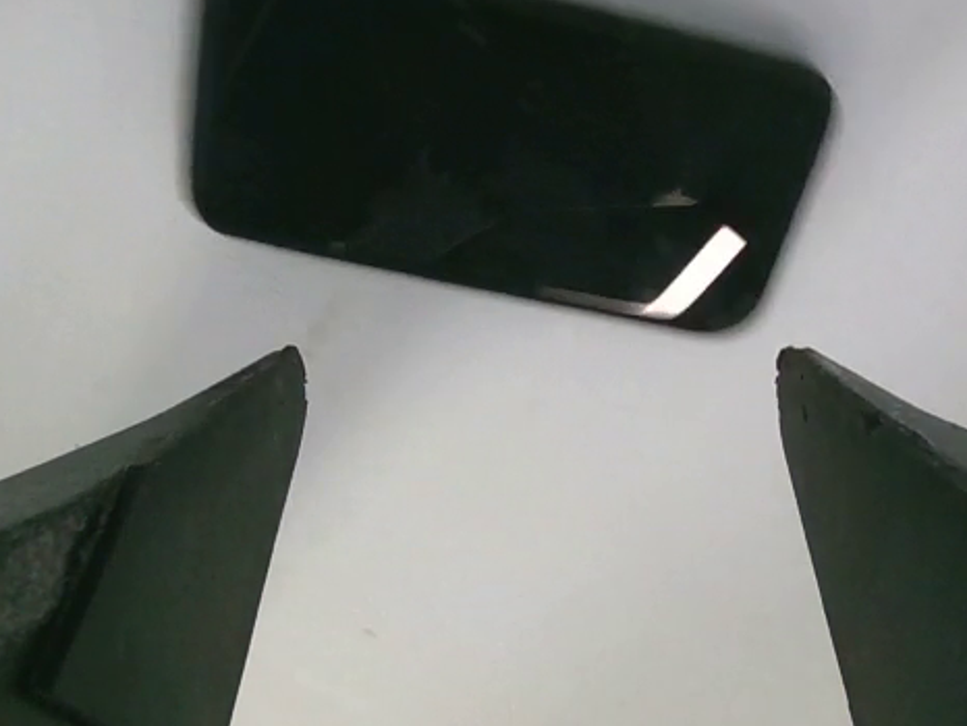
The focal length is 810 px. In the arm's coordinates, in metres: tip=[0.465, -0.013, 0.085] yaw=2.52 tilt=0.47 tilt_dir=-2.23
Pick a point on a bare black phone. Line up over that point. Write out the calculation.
Bare black phone: at (499, 162)
Going straight down, the gripper lands at: (534, 240)
Error right in the picture ≈ -0.008 m
Error up in the picture ≈ 0.021 m
Picture right, in the arm's axes = (cos(yaw), sin(yaw)) = (cos(2.52), sin(2.52)) = (-0.813, 0.582)
Picture up, in the arm's axes = (-sin(yaw), cos(yaw)) = (-0.582, -0.813)
Move = error right × picture right + error up × picture up = -0.008 × (-0.813, 0.582) + 0.021 × (-0.582, -0.813) = (-0.006, -0.022) m
Target = tip + move = (0.465, -0.013) + (-0.006, -0.022) = (0.459, -0.035) m
Distance to move = √((-0.006)² + (-0.022)²) = 0.023 m
Lined up already (within 0.02 m)? 0.023 ≥ 0.02, so no
